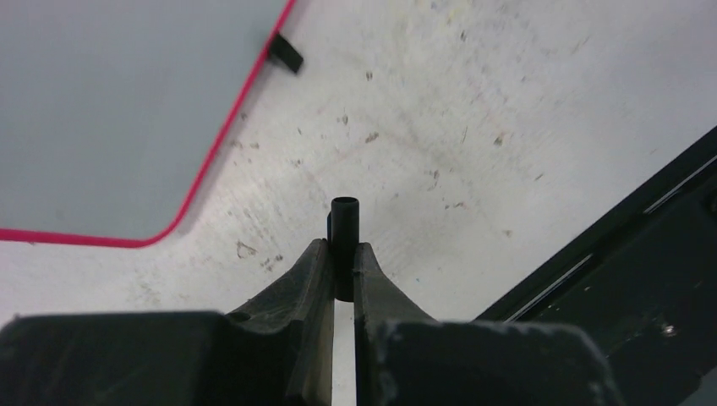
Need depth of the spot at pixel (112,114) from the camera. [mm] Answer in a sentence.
The spot at pixel (112,114) is at a depth of 173 mm.

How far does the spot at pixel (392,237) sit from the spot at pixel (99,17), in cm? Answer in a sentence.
distance from the spot at pixel (99,17) to the spot at pixel (392,237) is roughly 20.6 cm

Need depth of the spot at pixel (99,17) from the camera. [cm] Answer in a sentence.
The distance between the lens and the spot at pixel (99,17) is 15.1 cm.

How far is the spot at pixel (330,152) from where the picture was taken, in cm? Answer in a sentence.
The spot at pixel (330,152) lies at roughly 26.4 cm from the camera.

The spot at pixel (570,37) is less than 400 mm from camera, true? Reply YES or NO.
YES

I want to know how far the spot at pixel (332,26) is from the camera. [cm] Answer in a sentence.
From the viewpoint of this photo, the spot at pixel (332,26) is 26.1 cm away.

